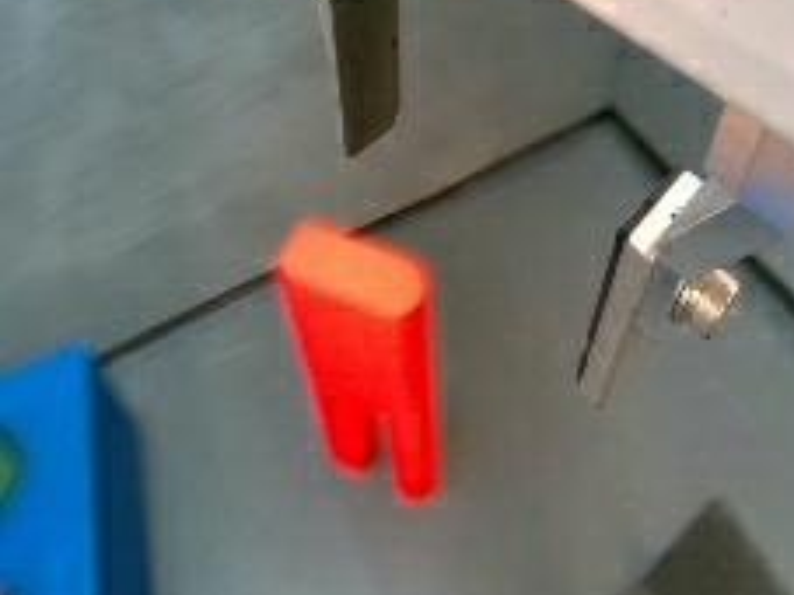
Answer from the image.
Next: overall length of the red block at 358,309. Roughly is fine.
97 mm
